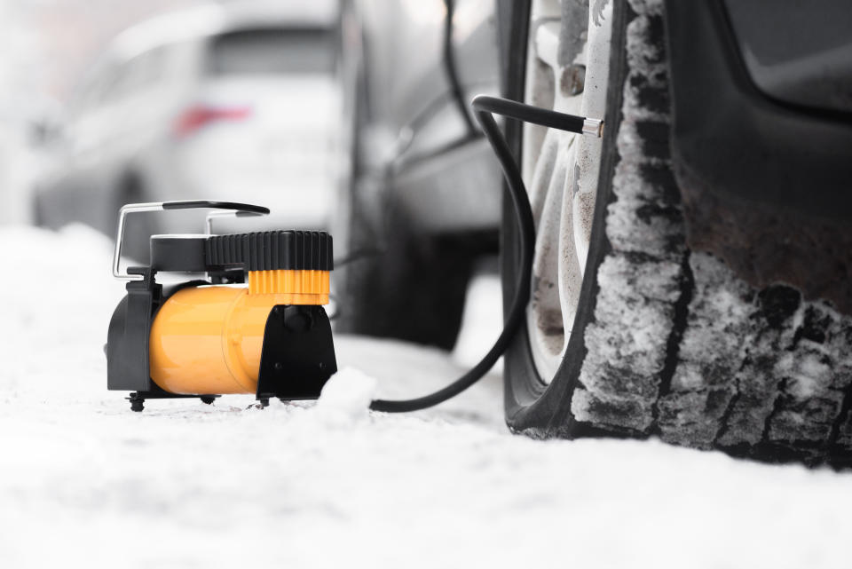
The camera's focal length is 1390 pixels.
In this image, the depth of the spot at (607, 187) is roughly 916 mm.
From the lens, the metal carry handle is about 1135 mm away.
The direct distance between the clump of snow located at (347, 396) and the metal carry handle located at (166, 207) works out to 244 mm.
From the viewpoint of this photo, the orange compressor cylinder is 1058 mm away.
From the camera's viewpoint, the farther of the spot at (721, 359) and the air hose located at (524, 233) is the air hose located at (524, 233).
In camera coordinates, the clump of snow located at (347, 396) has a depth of 1015 mm.
